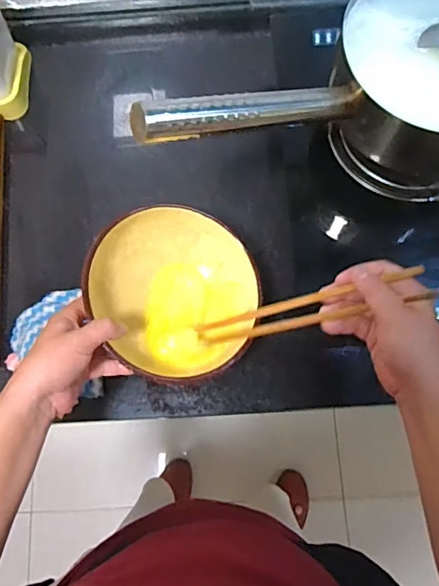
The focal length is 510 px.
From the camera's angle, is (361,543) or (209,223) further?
(361,543)

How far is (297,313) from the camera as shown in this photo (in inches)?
18.83

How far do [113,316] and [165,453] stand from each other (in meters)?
0.802

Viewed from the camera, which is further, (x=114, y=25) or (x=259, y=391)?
(x=114, y=25)

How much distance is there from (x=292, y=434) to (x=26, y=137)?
36.14 inches

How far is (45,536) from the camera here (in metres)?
1.193

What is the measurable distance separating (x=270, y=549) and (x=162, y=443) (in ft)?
2.906

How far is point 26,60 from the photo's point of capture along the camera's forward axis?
67.6cm

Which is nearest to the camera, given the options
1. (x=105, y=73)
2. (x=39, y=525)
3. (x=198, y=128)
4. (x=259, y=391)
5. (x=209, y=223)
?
(x=198, y=128)

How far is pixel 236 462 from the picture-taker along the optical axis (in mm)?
1244

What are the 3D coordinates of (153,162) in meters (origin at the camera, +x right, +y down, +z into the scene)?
(-0.086, -0.169, 0.653)

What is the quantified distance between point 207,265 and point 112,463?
2.754 ft

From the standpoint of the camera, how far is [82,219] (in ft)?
2.116

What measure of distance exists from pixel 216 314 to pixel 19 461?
0.777ft

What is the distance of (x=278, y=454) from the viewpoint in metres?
1.262

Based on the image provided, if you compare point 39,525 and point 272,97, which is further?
point 39,525

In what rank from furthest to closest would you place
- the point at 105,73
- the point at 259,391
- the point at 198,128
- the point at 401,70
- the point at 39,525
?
1. the point at 39,525
2. the point at 105,73
3. the point at 259,391
4. the point at 401,70
5. the point at 198,128

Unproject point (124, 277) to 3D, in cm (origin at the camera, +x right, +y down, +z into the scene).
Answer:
(-9.9, -1.7, 52.8)

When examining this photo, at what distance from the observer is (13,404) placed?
1.306ft

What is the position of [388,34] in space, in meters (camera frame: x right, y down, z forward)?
(0.160, -0.246, 0.483)

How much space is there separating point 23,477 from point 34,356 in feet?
0.313

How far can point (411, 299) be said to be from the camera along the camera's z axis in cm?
42.9

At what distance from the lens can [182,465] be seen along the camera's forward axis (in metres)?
1.230
